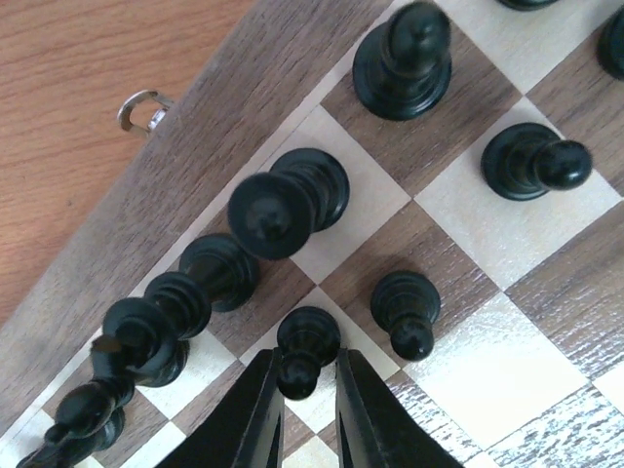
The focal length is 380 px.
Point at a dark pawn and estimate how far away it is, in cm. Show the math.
Location: (406, 299)
Endpoints: (370, 309), (435, 320)
Span in pixels = √((435 - 370)² + (320 - 309)²) = 66 px
True span ≈ 1.5 cm
Depth = focal length · true span / span in pixels = 380 · 1.5 / 66 = 8.6 cm
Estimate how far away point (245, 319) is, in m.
0.099
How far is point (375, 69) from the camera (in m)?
0.072
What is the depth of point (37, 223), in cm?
13.1
